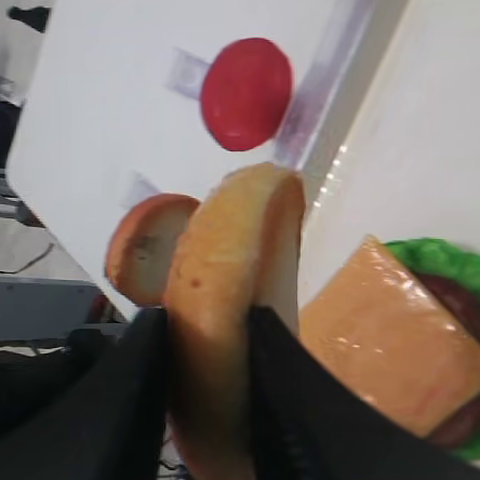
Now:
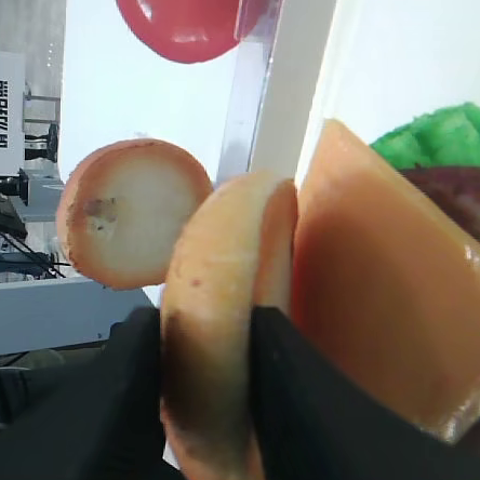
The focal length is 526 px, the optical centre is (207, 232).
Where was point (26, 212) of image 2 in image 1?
out of view
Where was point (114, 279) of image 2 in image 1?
[140, 298]
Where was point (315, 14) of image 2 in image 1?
[334, 145]
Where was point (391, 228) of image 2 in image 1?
[404, 304]
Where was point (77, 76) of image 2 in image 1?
[56, 98]
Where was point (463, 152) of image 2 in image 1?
[435, 265]
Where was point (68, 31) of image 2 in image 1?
[51, 56]
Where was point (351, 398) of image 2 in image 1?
on the gripper
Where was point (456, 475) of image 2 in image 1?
on the gripper
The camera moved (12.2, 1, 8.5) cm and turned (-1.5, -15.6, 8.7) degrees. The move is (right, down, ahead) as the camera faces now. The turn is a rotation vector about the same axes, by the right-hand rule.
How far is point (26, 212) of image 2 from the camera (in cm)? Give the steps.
In image 1: out of view, so can't triangulate
Estimated depth ≈ 127.6 cm
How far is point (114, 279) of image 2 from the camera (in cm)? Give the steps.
In image 1: (140, 298)
Lens distortion: small
Without the rotation = (140, 298) rotated by (1.5, 15.6, -8.7) degrees = (293, 283)
Parallax in x = 293 - 114 = 179 px
Pixels from centre = 293 - 207 = 86 px
Depth = (focal length · move right - pixels from centre · move ahead) / parallax = (526 · 12.2 - 86 · 8.5) / 179 = (6417.2 - 731) / 179 = 5686.2 / 179 = 31.8 cm
